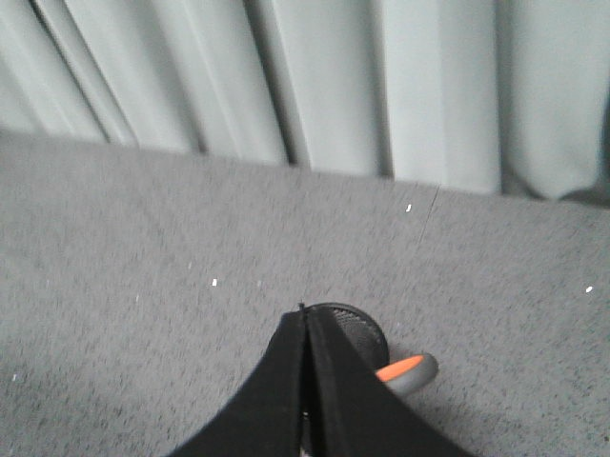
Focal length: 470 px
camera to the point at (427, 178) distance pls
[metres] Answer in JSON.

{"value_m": 0.589}

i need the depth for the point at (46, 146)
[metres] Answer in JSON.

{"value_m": 0.815}

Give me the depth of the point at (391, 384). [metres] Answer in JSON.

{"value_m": 0.247}

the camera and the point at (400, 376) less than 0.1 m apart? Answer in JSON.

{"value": false}

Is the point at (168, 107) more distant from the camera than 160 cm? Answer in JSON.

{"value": false}

